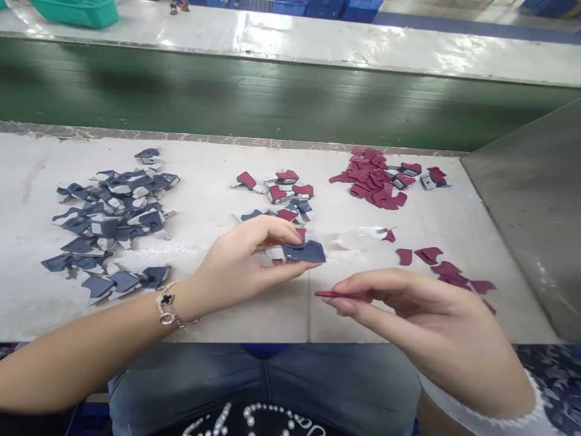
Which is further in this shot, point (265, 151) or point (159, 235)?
point (265, 151)

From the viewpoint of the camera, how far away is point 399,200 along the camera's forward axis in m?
0.379

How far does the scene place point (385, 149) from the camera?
1.415 feet

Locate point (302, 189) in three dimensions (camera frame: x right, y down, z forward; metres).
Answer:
(0.018, -0.064, 0.326)

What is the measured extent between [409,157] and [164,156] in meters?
0.483

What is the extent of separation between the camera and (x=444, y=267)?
1.129ft

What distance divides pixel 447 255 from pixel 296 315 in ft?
0.905

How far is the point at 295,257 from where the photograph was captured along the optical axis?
17.9 centimetres

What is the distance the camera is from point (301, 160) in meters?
0.371

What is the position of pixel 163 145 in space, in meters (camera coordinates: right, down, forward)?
(-0.236, -0.181, 0.313)

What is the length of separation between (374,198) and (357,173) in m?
0.068

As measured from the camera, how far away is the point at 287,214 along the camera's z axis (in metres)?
0.284

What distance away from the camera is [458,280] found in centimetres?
34.0

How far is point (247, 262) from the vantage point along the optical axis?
0.158 m

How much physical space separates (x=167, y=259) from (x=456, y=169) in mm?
589

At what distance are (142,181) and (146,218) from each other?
74 mm

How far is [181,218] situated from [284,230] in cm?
19.2

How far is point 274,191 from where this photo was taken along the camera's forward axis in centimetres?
31.1

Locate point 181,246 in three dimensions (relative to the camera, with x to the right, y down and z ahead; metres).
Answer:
(-0.161, 0.056, 0.257)
